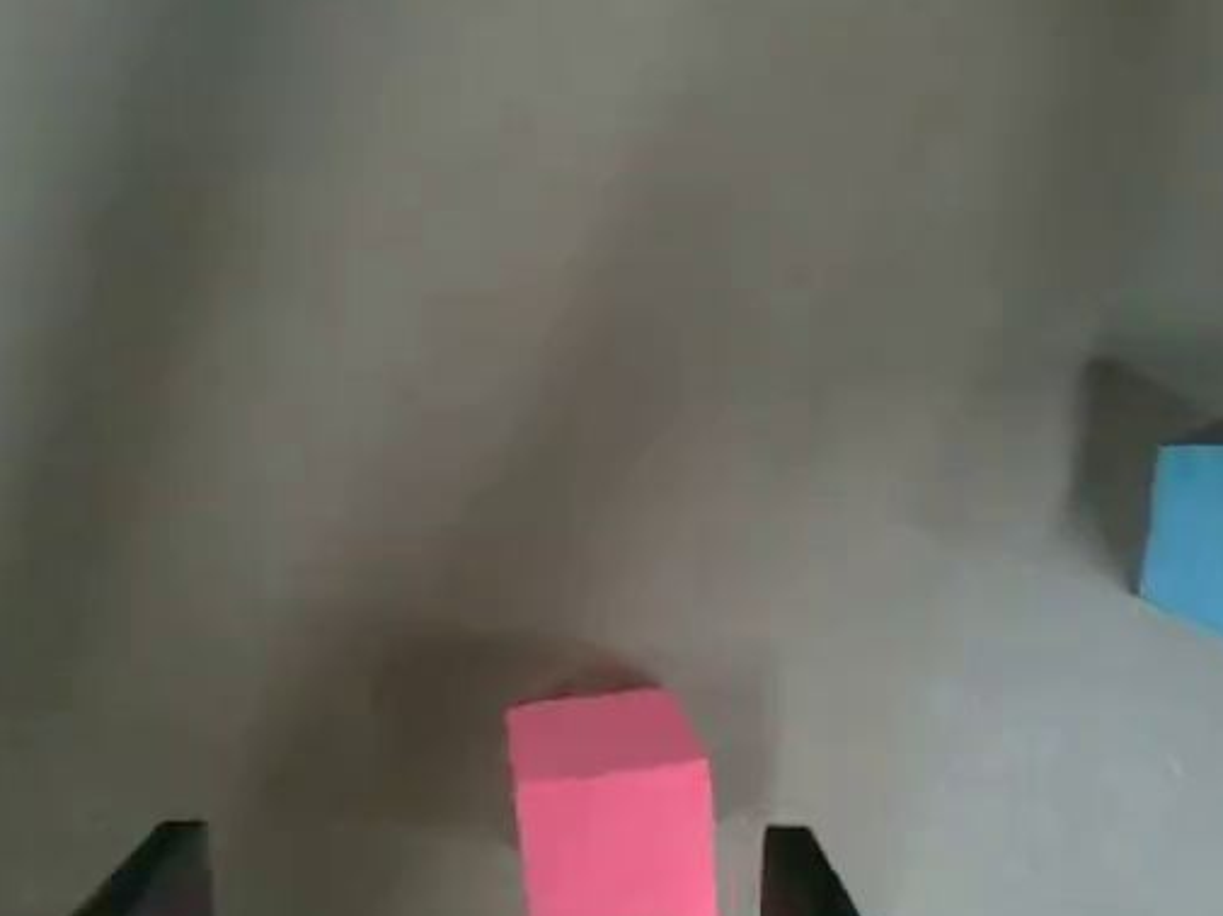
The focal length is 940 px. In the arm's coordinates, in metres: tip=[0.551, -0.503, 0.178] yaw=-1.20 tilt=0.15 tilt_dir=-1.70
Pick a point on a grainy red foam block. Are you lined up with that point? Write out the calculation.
Grainy red foam block: pixel (616, 805)
Going straight down, the gripper lands at: (459, 581)
Error right in the image ~ 0.044 m
Error up in the image ~ -0.053 m
Image right, in the arm's axes = (cos(yaw), sin(yaw)) = (cos(-1.20), sin(-1.20)) = (0.362, -0.932)
Image up, in the arm's axes = (-sin(yaw), cos(yaw)) = (0.932, 0.362)
Move = error right * image right + error up * image up = 0.044 * (0.362, -0.932) + (-0.053) * (0.932, 0.362) = (-0.033, -0.060) m
Goal = tip + move = (0.551, -0.503) + (-0.033, -0.060) = (0.518, -0.563) m
Distance to move = sqrt((-0.033)**2 + (-0.060)**2) = 0.068 m
Lined up (within 0.02 m)? 0.068 >= 0.02, so no
